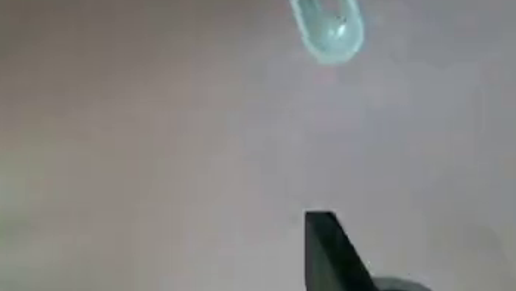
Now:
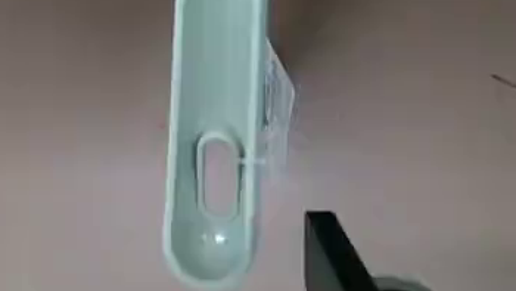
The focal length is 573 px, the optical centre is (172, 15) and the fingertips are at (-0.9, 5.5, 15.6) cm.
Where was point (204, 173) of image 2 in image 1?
out of view
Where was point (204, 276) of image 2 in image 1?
[337, 52]
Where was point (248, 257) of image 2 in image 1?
[361, 30]
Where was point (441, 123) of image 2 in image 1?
out of view
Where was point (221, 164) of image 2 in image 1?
out of view
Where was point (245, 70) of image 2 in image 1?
out of view
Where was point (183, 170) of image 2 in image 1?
out of view
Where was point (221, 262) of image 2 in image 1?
[345, 41]
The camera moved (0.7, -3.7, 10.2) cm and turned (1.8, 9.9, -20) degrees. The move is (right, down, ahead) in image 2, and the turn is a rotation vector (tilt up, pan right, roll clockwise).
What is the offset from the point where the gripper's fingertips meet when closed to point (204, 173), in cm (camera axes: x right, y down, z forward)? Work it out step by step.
In image 1: out of view, so can't triangulate
Depth ~ 19.4 cm
Right of the camera = (x - centre x) * depth / focal length = (204 - 172) * 19.4 / 573 = 1.1 cm
Down from the camera = (y - centre y) * depth / focal length = (173 - 15) * 19.4 / 573 = 5.3 cm
From the fingertips = (right, down, depth) - fingertips = (1.1, 5.3, 19.4) - (-0.9, 5.5, 15.6) = (2.0, -0.2, 3.8) cm
Is that point where the fingertips would close? no
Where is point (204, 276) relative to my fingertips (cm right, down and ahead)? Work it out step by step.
In image 1: (337, 52)
Lens distortion: small
Corrected for the turn = (337, 52) rotated by (-1.8, -9.9, 20) degrees = (211, 104)
Disparity in y = 104 - 276 = -172 px
Pixels from centre = 104 - 15 = 89 px
Depth = (focal length * move down - pixels from centre * move ahead) / disparity = (573 * (-3.7) - 89 * 10.2) / (-172) = (-2120.1 - 907.8) / (-172) = -3027.9 / (-172) = 17.6 cm
Right of the camera = (x - centre x) * depth / focal length = (204 - 172) * 17.6 / 573 = 1.0 cm
Down from the camera = (y - centre y) * depth / focal length = (276 - 15) * 17.6 / 573 = 8.0 cm
From the fingertips = (right, down, depth) - fingertips = (1.0, 8.0, 17.6) - (-0.9, 5.5, 15.6) = (1.9, 2.5, 2.0) cm
Is that point where the fingertips would close? no
